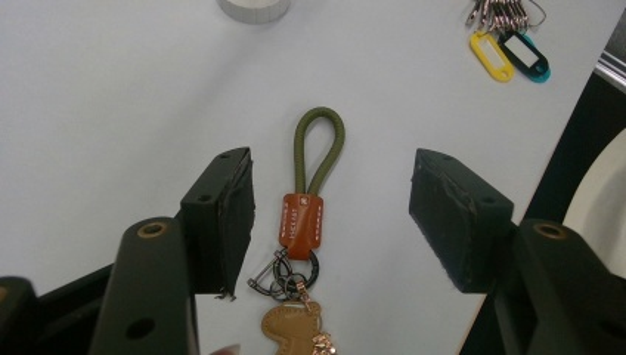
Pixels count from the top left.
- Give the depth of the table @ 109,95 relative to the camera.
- Around 8.5 in
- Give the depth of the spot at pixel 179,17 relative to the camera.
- Around 9.4 in
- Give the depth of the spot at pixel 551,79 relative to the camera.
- Around 10.5 in
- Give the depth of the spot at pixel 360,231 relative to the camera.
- Around 8.3 in
